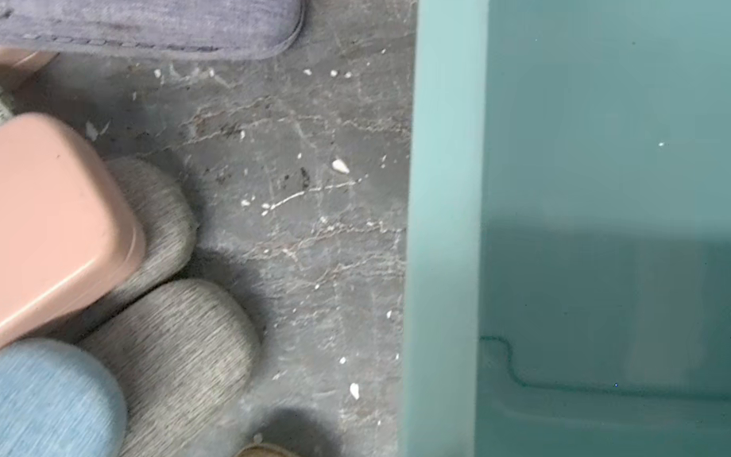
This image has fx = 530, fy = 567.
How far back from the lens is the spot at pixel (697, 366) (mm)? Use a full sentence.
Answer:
The camera sees the spot at pixel (697, 366) at a depth of 242 mm.
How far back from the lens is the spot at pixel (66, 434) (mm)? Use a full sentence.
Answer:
The camera sees the spot at pixel (66, 434) at a depth of 205 mm.
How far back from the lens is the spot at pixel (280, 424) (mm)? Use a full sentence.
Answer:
The camera sees the spot at pixel (280, 424) at a depth of 262 mm.
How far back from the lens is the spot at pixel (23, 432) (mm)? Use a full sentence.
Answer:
The camera sees the spot at pixel (23, 432) at a depth of 204 mm.
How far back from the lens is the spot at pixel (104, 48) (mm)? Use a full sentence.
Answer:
The camera sees the spot at pixel (104, 48) at a depth of 260 mm.
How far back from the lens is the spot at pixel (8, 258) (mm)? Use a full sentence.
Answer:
The camera sees the spot at pixel (8, 258) at a depth of 219 mm.
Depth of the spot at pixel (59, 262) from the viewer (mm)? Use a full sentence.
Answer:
The estimated depth of the spot at pixel (59, 262) from the camera is 217 mm.
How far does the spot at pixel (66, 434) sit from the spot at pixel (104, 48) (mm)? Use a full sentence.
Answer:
In the real scene, the spot at pixel (104, 48) and the spot at pixel (66, 434) are separated by 154 mm, point to point.
